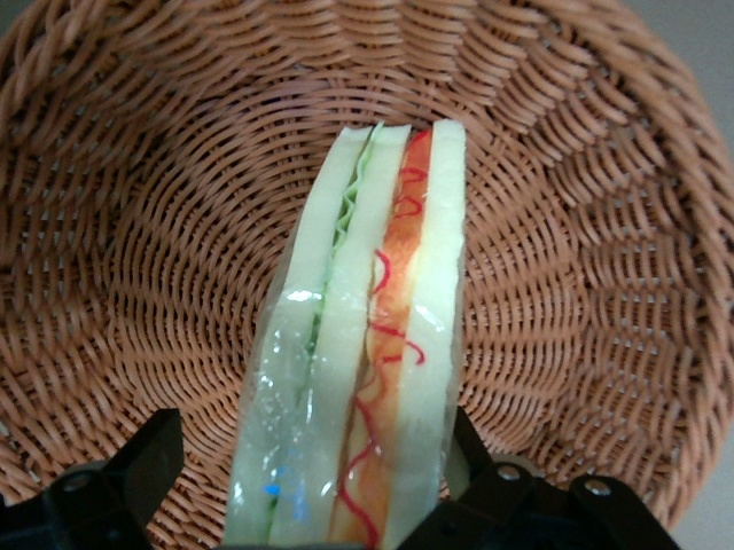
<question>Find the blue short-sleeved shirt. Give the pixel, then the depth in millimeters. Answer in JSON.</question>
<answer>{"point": null, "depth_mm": null}</answer>
<question>Where in the image do you see the sandwich, and how far from the camera (in millimeters)? Answer in JSON.</question>
<answer>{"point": [361, 367], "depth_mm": 114}</answer>
<question>Give the pixel coordinates of a woven basket. Answer in JSON.</question>
<answer>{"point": [596, 287]}</answer>
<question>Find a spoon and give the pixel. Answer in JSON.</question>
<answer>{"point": null}</answer>
<question>From this vantage point, how far off is point <645, 198> in millimeters? Answer in JSON.</question>
<answer>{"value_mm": 153}</answer>
